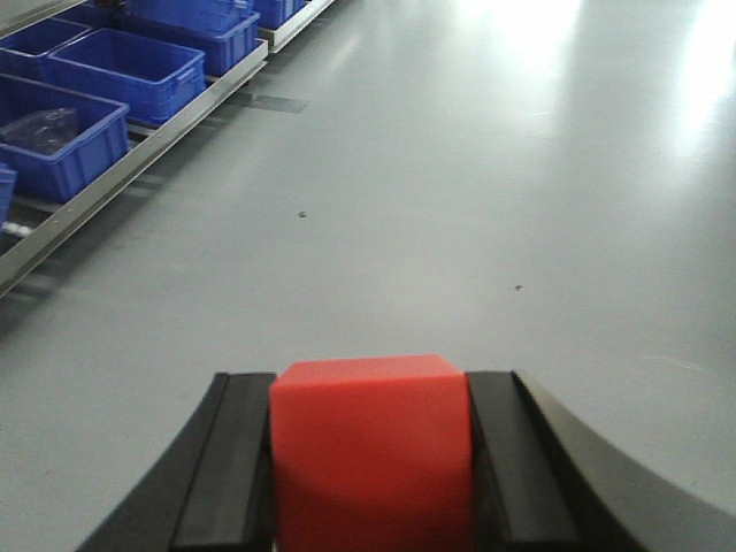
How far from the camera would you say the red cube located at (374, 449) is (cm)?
10.2 centimetres

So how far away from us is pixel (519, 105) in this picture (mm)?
2445 millimetres

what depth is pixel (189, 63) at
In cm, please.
197.8 centimetres

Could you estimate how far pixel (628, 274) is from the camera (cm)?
159.1 centimetres

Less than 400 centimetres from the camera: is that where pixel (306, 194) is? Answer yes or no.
yes

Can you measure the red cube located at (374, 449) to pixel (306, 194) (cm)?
190.7 centimetres

